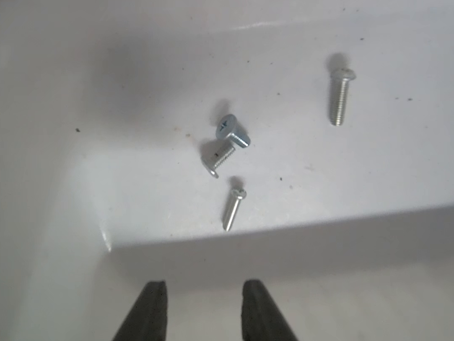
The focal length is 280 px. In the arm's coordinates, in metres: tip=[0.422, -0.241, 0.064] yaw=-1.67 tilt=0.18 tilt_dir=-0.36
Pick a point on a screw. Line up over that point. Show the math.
Screw: pixel (342, 76)
Going straight down, the gripper lands at: (208, 221)
Error right in the picture: about 0.055 m
Error up in the picture: about 0.065 m
Picture right, in the arm's axes = (cos(yaw), sin(yaw)) = (cos(-1.67), sin(-1.67)) = (-0.099, -0.995)
Picture up, in the arm's axes = (-sin(yaw), cos(yaw)) = (0.995, -0.099)
Move = error right * picture right + error up * picture up = 0.055 * (-0.099, -0.995) + 0.065 * (0.995, -0.099) = (0.059, -0.061) m
Goal = tip + move = (0.422, -0.241) + (0.059, -0.061) = (0.481, -0.302) m
Distance to move = sqrt(0.059^2 + (-0.061)^2) = 0.085 m
Lined up before the move (within 0.02 m)? 0.085 >= 0.02, so no
